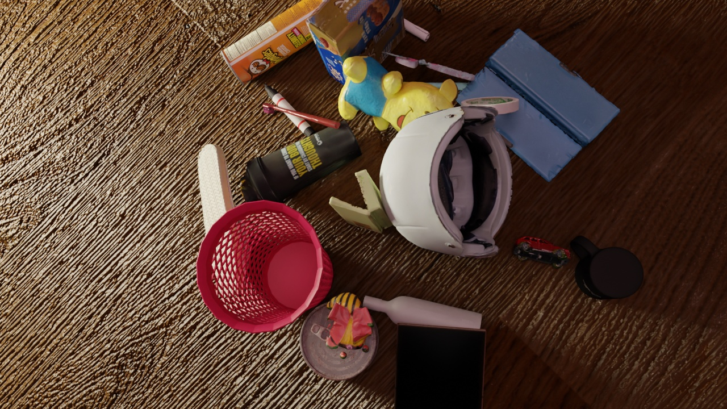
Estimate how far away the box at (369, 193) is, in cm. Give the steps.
Opposite edges: (355, 172), (391, 226)
True size parallel to the image plane: about 10.6 cm
Size in the image = sqrt((391 - 355)^2 + (226 - 172)^2) = 65 px
Focal length: about 520 px
Depth = focal length * true size / size in the image = 520 * 10.6 / 65 = 84.8 cm
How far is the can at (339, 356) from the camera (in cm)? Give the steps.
Opposite edges: (301, 328), (373, 359)
True size parallel to the image plane: about 13.5 cm
Size in the image = sqrt((373 - 301)^2 + (359 - 328)^2) = 78 px
Depth = focal length * true size / size in the image = 520 * 13.5 / 78 = 90.0 cm
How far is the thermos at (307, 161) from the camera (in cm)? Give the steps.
Opposite edges: (241, 192), (357, 142)
True size parallel to the image plane: about 22.8 cm
Size in the image = sqrt((357 - 241)^2 + (192 - 142)^2) = 126 px
Depth = focal length * true size / size in the image = 520 * 22.8 / 126 = 94.1 cm
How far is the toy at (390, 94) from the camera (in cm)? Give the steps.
Opposite edges: (342, 66), (456, 97)
True size parallel to the image plane: about 20.5 cm
Size in the image = sqrt((456 - 342)^2 + (97 - 66)^2) = 118 px
Depth = focal length * true size / size in the image = 520 * 20.5 / 118 = 90.3 cm
